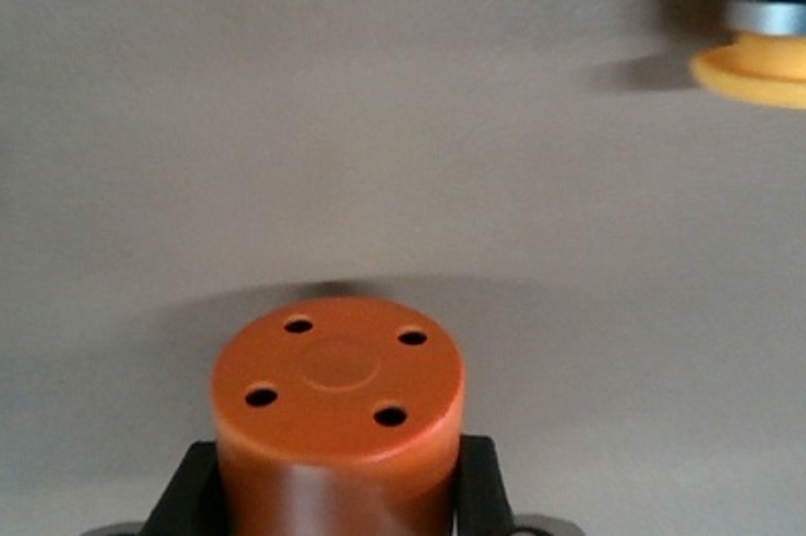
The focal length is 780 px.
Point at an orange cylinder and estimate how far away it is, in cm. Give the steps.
Position in the image: (337, 393)
Edge pixels: (224, 478), (452, 478)
Span in pixels = 452 - 224 = 228 px
Physical span ≈ 3.9 cm
Distance = focal length * physical span / span in pixels = 780 * 3.9 / 228 = 13.3 cm
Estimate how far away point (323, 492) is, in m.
0.122
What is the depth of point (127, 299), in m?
0.163
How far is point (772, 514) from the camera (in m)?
0.223
